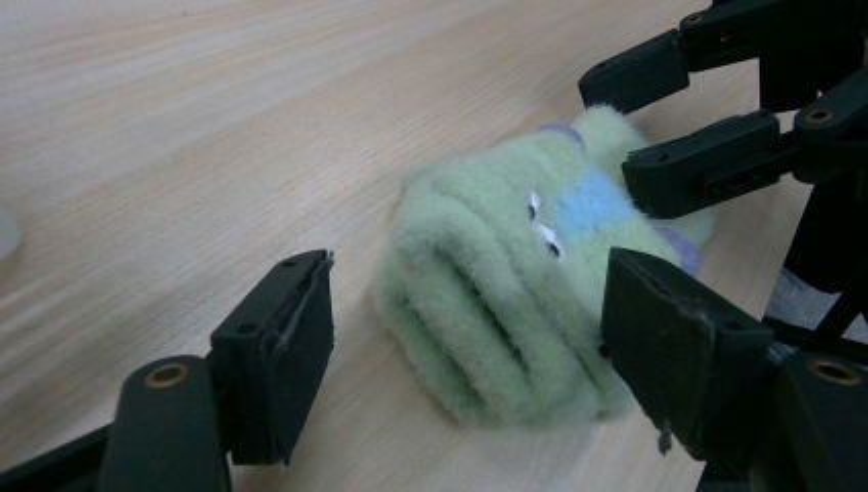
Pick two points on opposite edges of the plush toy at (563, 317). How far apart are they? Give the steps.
True span ≈ 7.6 cm
Edges: (503, 143), (597, 416)
Span in pixels = √((597 − 503)² + (416 − 143)²) = 289 px
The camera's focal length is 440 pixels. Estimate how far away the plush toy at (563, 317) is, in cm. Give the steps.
Depth = focal length × true span ÷ span in pixels = 440 × 7.6 ÷ 289 = 11.6 cm
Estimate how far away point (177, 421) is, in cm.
5.5
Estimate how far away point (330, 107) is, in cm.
15.8
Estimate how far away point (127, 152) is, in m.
0.125
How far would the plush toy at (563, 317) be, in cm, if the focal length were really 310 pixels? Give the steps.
Depth = focal length × true span ÷ span in pixels = 310 × 7.6 ÷ 289 = 8.2 cm
